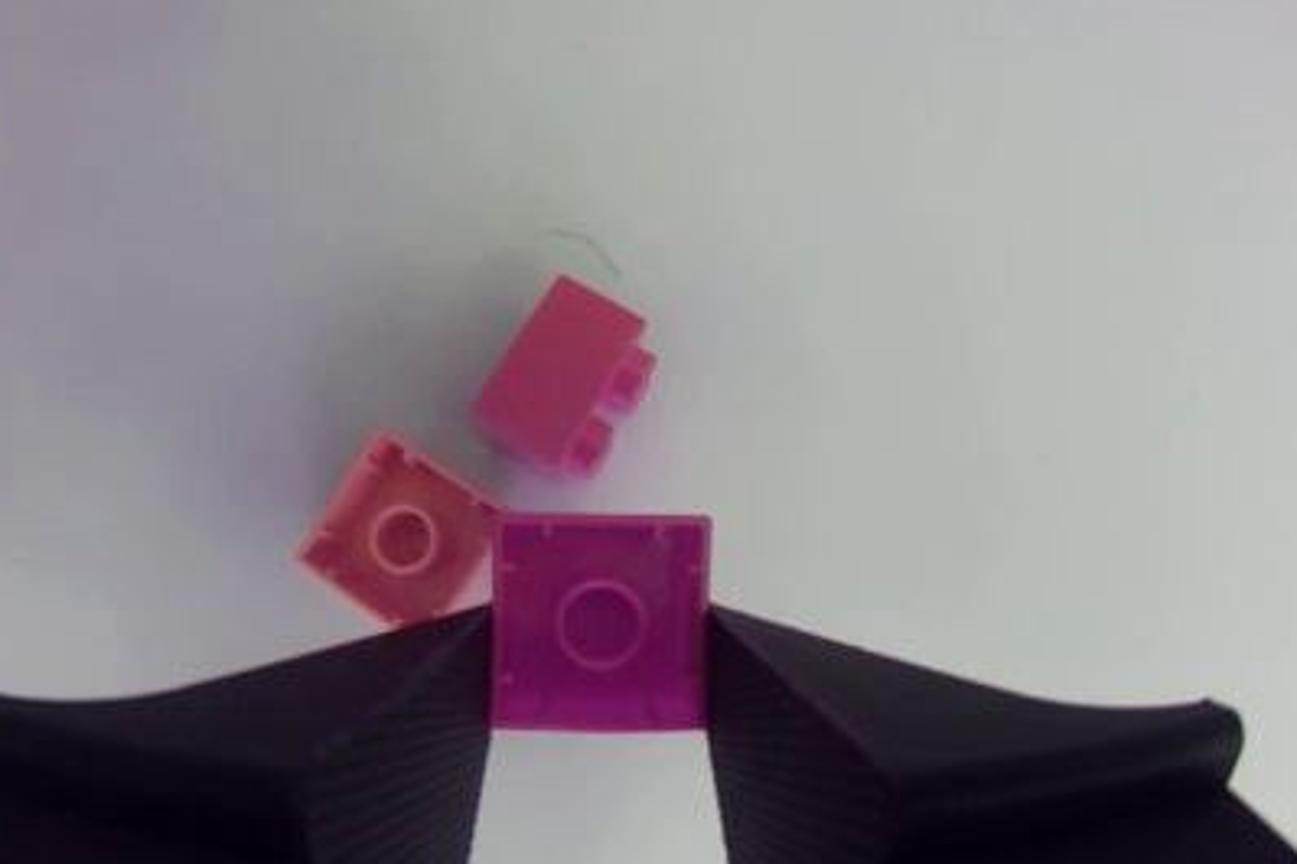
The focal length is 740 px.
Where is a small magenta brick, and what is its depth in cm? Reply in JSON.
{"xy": [601, 604], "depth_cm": 10.6}
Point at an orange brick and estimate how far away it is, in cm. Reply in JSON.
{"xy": [399, 533], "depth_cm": 13.7}
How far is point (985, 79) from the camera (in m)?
0.188
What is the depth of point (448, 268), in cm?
16.9
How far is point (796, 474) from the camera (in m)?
0.161
